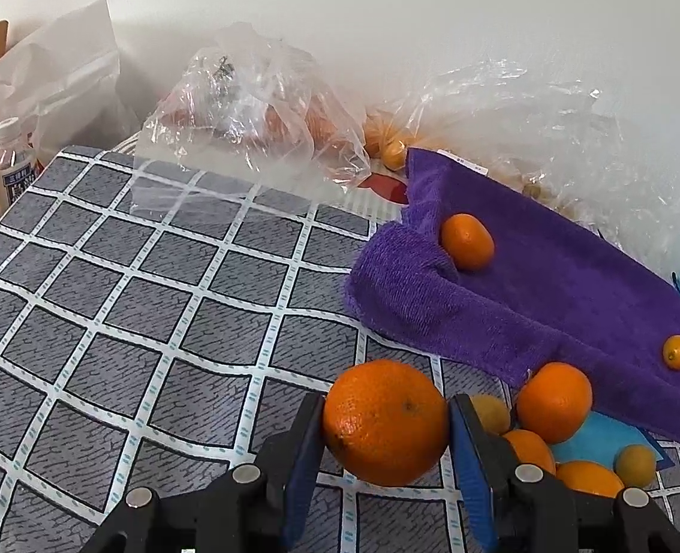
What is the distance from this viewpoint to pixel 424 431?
0.309ft

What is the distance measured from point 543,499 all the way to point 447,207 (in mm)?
234

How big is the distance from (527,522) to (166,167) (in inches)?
10.59

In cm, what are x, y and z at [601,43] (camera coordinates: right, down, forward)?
(32.0, -31.9, 31.7)

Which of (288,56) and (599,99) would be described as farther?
(599,99)

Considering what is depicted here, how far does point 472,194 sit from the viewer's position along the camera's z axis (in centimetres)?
31.8

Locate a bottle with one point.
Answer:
[12, 176]

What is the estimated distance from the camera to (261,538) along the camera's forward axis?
2.34 inches

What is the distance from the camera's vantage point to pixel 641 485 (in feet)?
0.416

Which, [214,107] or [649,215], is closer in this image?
[214,107]

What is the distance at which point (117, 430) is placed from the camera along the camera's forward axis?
0.113 metres

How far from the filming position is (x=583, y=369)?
16.6 centimetres

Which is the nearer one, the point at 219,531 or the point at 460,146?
the point at 219,531

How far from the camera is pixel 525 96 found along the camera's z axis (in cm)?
34.5

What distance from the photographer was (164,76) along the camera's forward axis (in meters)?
0.426

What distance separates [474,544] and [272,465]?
0.095m

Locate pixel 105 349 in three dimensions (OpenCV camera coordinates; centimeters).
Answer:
(-10.5, 2.9, 13.8)

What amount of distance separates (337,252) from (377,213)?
8.4 centimetres
